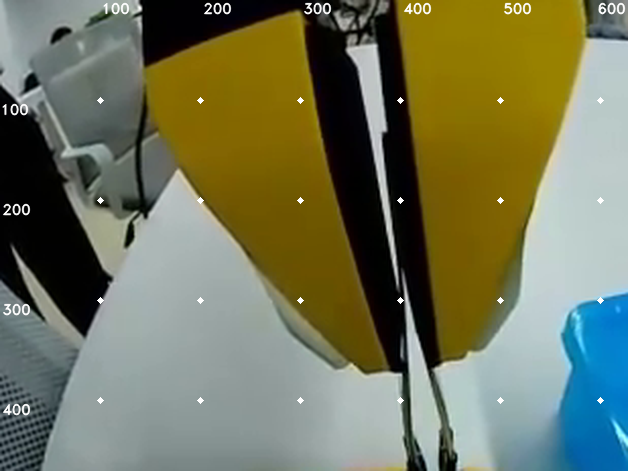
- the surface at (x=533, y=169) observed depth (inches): 1.7
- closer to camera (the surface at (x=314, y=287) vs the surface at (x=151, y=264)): surface at (x=314, y=287)
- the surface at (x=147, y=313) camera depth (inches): 9.4
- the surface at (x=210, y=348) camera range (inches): 8.0
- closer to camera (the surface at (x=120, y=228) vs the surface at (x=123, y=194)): surface at (x=123, y=194)
